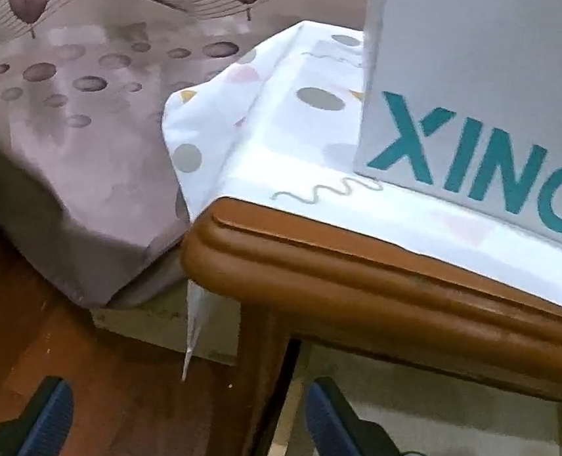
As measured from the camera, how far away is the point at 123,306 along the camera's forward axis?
50.6 centimetres

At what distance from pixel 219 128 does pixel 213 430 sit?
422 mm

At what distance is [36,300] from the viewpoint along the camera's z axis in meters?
0.655

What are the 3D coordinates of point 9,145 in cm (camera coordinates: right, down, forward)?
(-37.6, -13.0, 47.3)

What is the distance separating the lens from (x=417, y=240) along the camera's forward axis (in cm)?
15.5

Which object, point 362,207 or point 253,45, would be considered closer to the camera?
point 362,207

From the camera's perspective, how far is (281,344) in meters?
0.233

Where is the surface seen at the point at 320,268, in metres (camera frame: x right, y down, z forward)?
(0.014, 0.014, 0.146)

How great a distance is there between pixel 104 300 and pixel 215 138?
0.906ft

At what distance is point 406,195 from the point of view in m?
0.178

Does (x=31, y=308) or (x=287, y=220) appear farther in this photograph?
(x=31, y=308)

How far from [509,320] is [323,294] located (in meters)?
0.077

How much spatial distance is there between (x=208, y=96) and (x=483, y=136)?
0.327 meters

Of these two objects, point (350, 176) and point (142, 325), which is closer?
point (350, 176)

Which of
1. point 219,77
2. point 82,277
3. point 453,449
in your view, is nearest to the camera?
point 453,449

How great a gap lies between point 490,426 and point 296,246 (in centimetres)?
32.0

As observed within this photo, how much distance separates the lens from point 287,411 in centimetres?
25.0

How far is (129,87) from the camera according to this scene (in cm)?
47.5

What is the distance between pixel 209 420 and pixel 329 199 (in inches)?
19.73

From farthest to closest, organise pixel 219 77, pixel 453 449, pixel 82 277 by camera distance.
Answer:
pixel 82 277
pixel 219 77
pixel 453 449

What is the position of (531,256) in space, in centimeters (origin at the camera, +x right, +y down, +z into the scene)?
(11.7, 0.9, 16.0)

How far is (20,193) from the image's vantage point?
535 mm

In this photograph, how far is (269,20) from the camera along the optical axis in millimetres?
457
